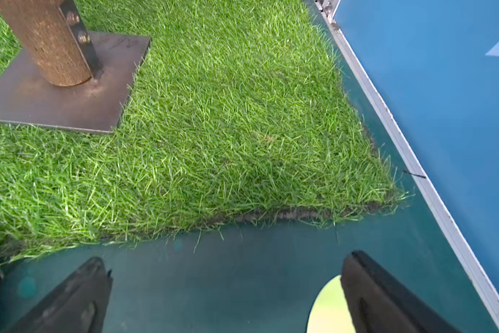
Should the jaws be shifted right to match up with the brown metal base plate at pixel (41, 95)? No
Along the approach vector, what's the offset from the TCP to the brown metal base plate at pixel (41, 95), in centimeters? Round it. 18
